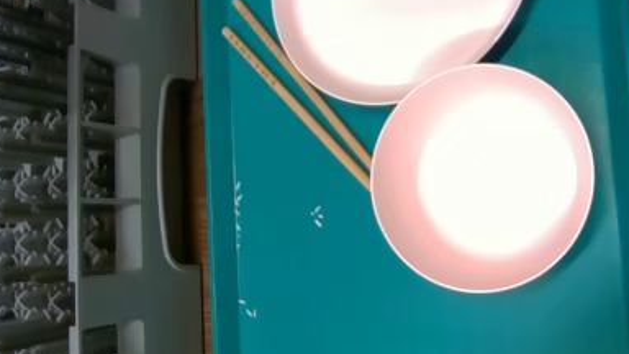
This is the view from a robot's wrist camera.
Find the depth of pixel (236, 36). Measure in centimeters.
42.9cm.
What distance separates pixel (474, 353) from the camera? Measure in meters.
0.310m.
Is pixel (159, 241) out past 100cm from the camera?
No.
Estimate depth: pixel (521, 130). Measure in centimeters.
29.9cm.
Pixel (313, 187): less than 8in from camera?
No.
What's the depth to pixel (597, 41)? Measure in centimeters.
28.4cm.
